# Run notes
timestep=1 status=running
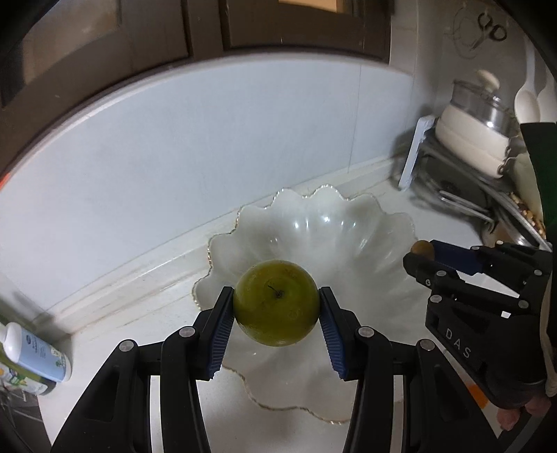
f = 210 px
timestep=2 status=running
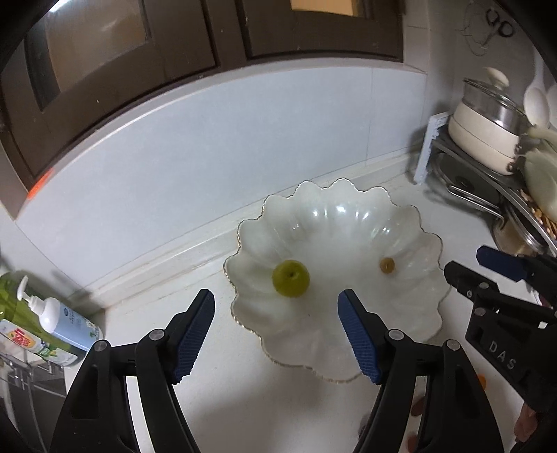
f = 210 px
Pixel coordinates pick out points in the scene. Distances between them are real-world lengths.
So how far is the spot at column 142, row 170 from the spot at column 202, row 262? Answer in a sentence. A straight line from the spot at column 142, row 170 to the spot at column 202, row 262 would be 0.18 m long.
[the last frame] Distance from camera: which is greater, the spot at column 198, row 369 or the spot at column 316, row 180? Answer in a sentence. Of the spot at column 198, row 369 and the spot at column 316, row 180, the camera is farther from the spot at column 316, row 180.
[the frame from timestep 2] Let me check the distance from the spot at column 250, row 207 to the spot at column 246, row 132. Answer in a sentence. The direct distance between the spot at column 250, row 207 and the spot at column 246, row 132 works out to 0.12 m.
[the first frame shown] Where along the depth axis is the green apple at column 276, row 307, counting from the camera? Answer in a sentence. The depth of the green apple at column 276, row 307 is 0.09 m.
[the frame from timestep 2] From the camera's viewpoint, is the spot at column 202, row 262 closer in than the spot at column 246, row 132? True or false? False.
